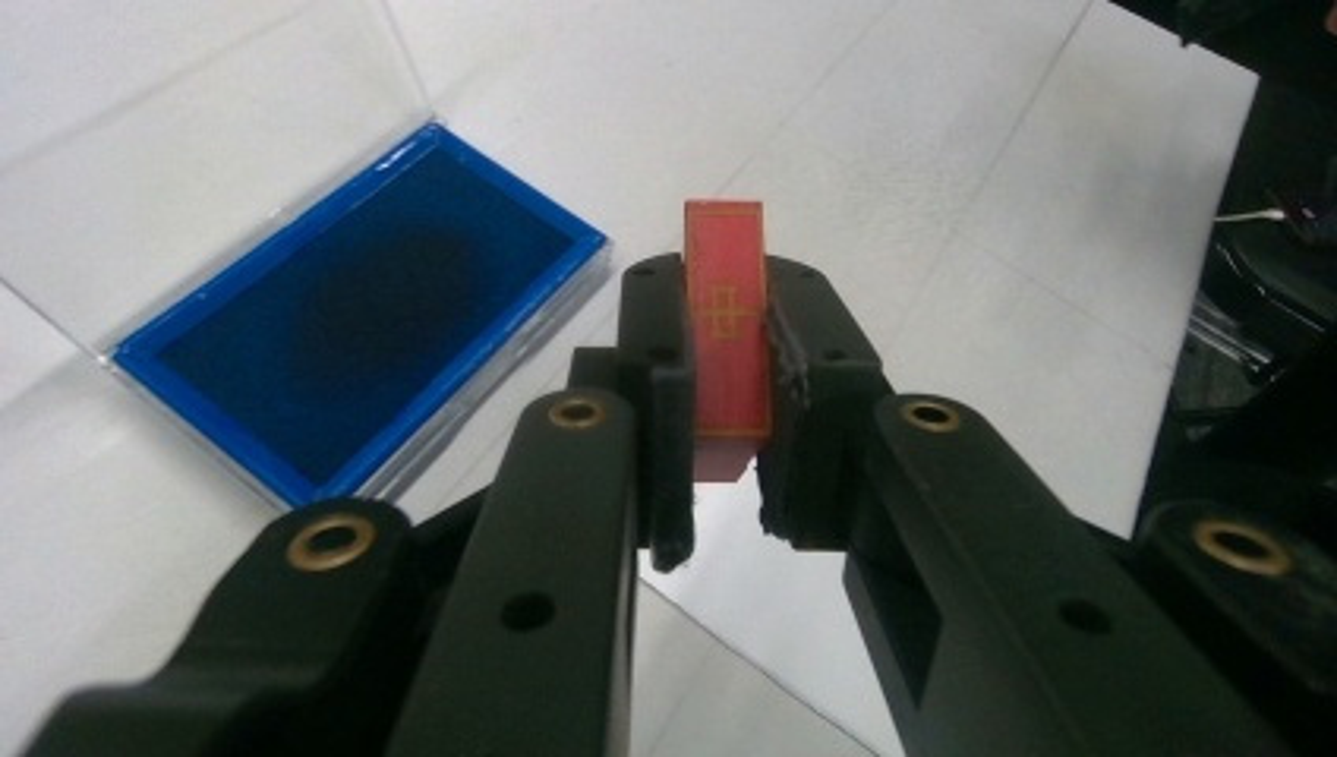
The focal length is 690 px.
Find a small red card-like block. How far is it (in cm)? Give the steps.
Pixel: (726, 335)
Edges: (723, 199), (731, 479)
Span in the image = sqrt((731 - 723)^2 + (479 - 199)^2) = 280 px
Physical span ≈ 4.5 cm
Distance from the camera = focal length * physical span / span in the image = 690 * 4.5 / 280 = 11.1 cm
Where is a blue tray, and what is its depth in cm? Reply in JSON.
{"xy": [361, 329], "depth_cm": 21.5}
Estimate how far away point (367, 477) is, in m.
0.193
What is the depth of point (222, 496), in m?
0.198
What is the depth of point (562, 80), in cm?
30.3
